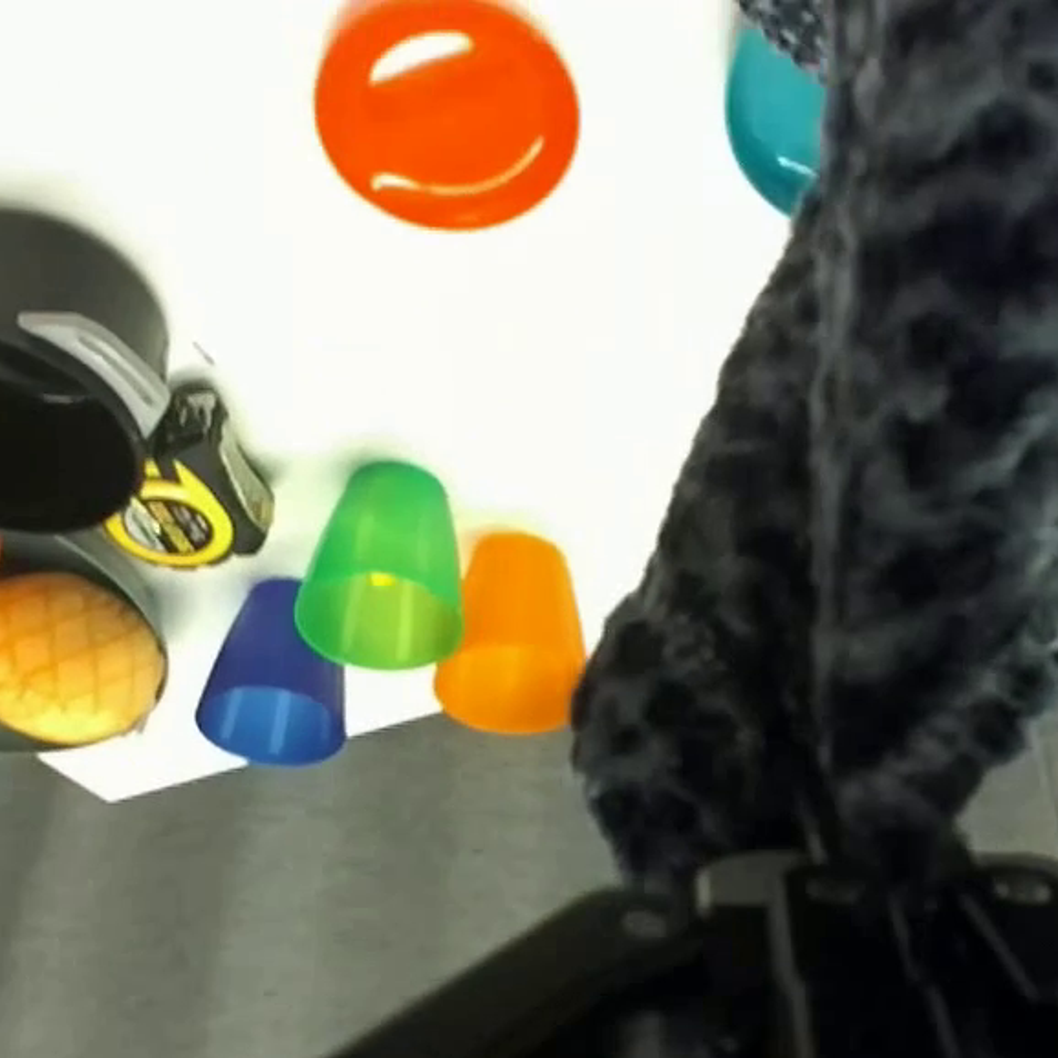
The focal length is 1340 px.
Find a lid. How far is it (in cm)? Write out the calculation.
Pixel: (443, 79)
Opposite edges: (315, 115), (577, 115)
Apparent size = 577 − 315 = 262 px
Real size ≈ 9.5 cm
Distance = focal length × real size ÷ apparent size = 1340 × 9.5 ÷ 262 = 48.6 cm
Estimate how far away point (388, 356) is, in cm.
59.6
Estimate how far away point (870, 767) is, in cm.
13.0
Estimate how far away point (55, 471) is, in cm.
55.8
